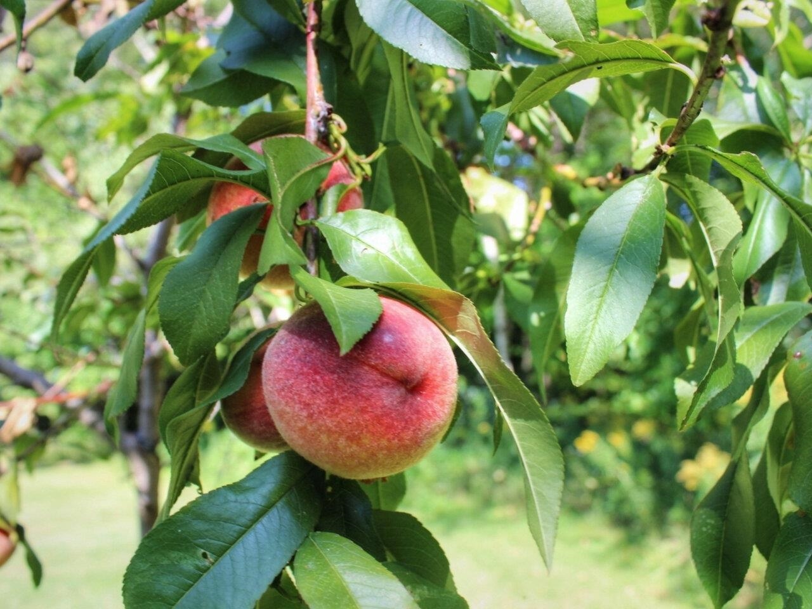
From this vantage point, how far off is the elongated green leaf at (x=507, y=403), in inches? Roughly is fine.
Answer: 16 in
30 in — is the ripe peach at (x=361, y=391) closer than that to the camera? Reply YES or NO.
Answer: YES
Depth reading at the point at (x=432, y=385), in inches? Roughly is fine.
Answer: 16 in
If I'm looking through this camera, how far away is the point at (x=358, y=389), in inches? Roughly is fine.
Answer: 16 in
